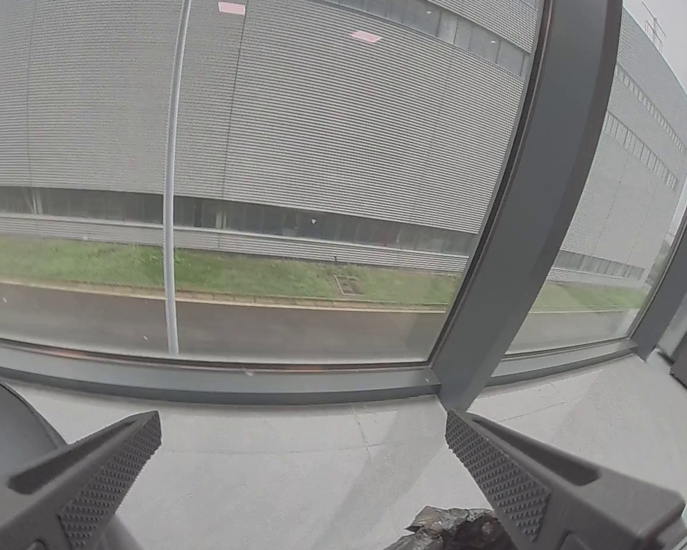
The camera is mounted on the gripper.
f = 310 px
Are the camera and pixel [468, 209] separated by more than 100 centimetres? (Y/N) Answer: N.
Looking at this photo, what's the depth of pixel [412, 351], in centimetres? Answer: Looks like 78.3 centimetres.
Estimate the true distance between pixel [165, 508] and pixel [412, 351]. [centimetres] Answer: Roughly 63.6 centimetres in a straight line.
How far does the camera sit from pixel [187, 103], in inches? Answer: I'd estimate 15.1 inches.
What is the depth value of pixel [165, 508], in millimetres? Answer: About 367 millimetres.
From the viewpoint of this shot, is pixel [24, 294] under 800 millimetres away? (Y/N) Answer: Y.
